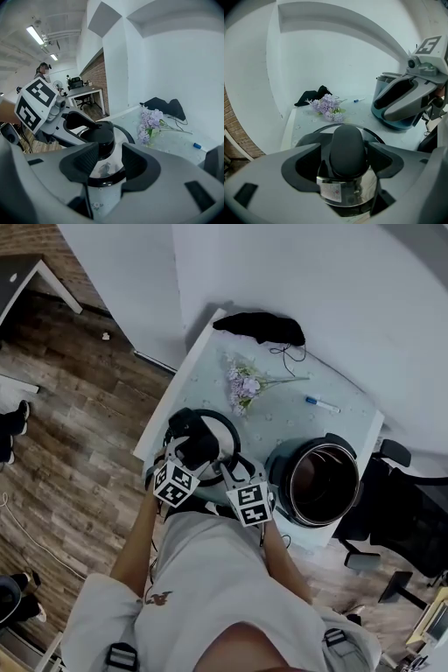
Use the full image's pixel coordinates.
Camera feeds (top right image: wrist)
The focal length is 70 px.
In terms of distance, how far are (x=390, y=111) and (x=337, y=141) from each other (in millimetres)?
94

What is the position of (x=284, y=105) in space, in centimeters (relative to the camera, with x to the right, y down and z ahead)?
(-34.3, -4.0, 38.6)

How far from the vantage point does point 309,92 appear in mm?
437

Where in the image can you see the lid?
[379, 139]

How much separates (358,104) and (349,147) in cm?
38.3

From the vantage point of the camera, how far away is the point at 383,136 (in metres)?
0.19

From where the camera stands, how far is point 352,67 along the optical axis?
0.52 m

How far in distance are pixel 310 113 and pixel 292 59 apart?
410mm

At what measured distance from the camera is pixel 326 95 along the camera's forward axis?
0.30m

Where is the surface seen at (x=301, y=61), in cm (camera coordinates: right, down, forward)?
(-25.5, -35.1, 37.7)

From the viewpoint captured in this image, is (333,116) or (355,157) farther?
(333,116)

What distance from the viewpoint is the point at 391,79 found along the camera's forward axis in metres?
0.15

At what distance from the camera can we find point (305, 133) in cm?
23.6

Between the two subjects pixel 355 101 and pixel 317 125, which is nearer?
pixel 317 125

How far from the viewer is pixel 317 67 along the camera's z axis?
43.9 cm

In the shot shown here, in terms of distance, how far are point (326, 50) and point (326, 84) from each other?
272 mm

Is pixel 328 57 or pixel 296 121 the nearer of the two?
pixel 296 121

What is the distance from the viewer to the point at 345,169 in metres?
0.07
